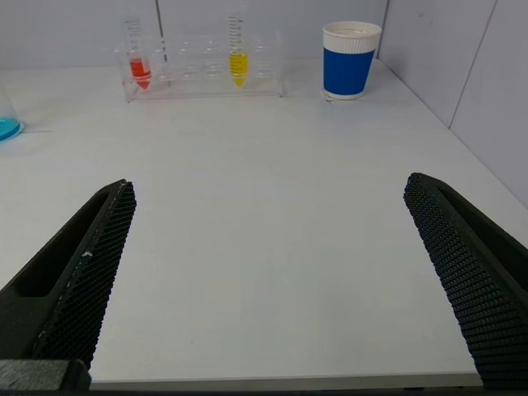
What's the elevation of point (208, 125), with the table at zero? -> 0.0 in
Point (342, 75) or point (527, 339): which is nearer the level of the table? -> Point (342, 75)
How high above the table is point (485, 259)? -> 5.7 in
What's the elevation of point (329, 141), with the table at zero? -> 0.0 in
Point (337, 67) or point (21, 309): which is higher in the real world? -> Point (21, 309)
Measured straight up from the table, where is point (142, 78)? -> 1.1 in
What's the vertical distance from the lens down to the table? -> 8.1 in
